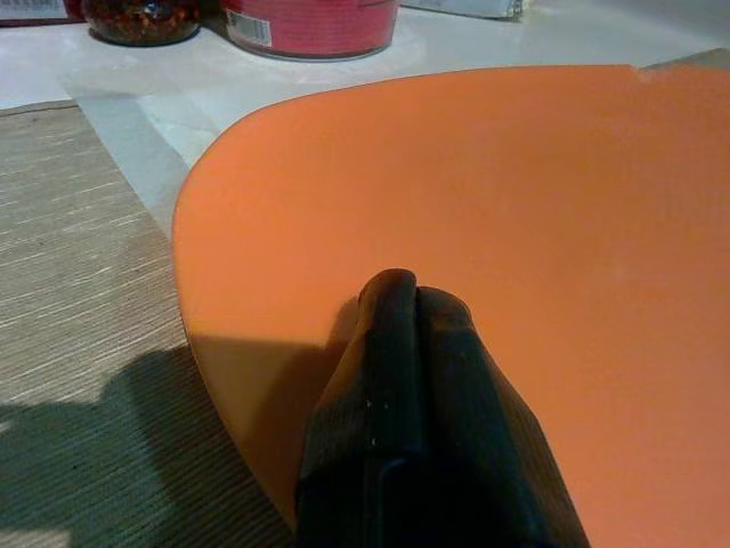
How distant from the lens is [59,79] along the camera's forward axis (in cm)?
22.0

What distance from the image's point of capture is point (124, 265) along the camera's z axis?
130mm

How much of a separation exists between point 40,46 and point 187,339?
0.776 ft

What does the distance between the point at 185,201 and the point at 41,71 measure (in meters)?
0.150

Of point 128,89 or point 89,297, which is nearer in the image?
point 89,297

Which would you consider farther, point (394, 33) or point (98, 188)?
point (394, 33)

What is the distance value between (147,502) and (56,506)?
16 millimetres

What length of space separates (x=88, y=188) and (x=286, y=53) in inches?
5.85

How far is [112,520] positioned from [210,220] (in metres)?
0.084

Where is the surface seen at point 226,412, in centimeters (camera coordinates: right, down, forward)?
(-3.2, 3.0, 10.0)

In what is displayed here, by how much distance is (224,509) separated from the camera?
0.087 m

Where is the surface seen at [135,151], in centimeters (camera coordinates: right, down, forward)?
(-9.2, -4.8, 17.6)

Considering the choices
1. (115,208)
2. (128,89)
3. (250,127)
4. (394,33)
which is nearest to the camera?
(115,208)

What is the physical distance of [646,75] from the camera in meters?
0.218

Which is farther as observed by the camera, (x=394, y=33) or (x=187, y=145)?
(x=394, y=33)

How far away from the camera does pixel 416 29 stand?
323mm

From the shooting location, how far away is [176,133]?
0.625 feet

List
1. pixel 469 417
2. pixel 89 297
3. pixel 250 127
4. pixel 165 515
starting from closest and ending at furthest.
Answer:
pixel 469 417 < pixel 165 515 < pixel 89 297 < pixel 250 127

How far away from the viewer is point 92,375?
0.105 m

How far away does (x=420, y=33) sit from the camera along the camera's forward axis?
1.041 feet

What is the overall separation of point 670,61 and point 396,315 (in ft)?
1.102

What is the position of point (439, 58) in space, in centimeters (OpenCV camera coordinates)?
(4.1, -13.4, 28.5)

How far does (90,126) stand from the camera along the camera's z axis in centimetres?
18.7
